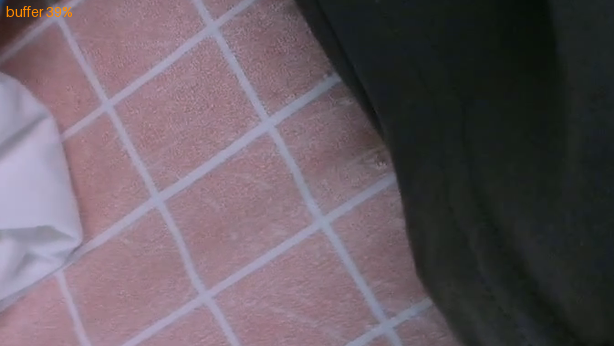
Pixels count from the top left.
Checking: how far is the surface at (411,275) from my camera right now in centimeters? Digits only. 26.1
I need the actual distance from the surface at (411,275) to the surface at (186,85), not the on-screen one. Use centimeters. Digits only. 10.3
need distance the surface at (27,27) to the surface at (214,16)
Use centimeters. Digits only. 7.6
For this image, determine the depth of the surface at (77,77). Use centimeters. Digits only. 30.3
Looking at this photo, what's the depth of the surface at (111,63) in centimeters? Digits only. 29.9
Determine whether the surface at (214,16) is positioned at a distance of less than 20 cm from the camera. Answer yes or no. no
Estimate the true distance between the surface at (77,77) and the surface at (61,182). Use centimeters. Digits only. 4.1
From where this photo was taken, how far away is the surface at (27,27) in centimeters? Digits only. 31.1
